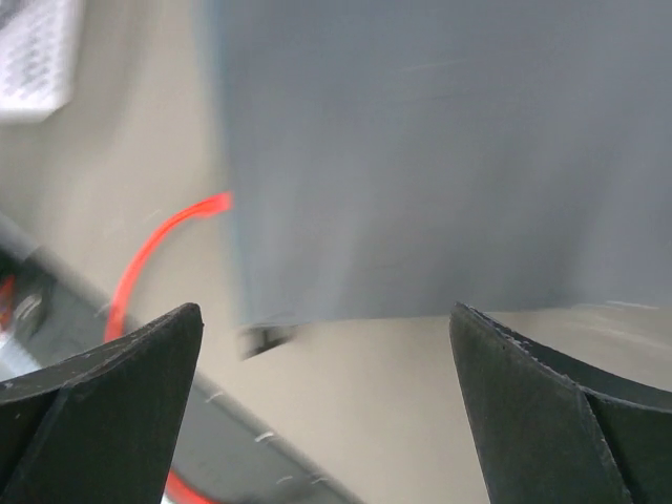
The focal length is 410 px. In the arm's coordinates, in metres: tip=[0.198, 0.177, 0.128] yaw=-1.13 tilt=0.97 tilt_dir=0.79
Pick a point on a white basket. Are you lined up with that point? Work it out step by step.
White basket: pixel (38, 28)
Where the gripper would land if it went straight down: (391, 295)
Error right in the image ≈ -0.314 m
Error up in the image ≈ 0.215 m
Image right, in the arm's axes = (cos(yaw), sin(yaw)) = (cos(-1.13), sin(-1.13)) = (0.427, -0.904)
Image up, in the arm's axes = (-sin(yaw), cos(yaw)) = (0.904, 0.427)
Move = error right × image right + error up × image up = -0.314 × (0.427, -0.904) + 0.215 × (0.904, 0.427) = (0.060, 0.376) m
Target = tip + move = (0.198, 0.177) + (0.060, 0.376) = (0.258, 0.553) m
Distance to move = √(0.060² + 0.376²) = 0.381 m
Lined up (within 0.02 m)? 0.381 ≥ 0.02, so no
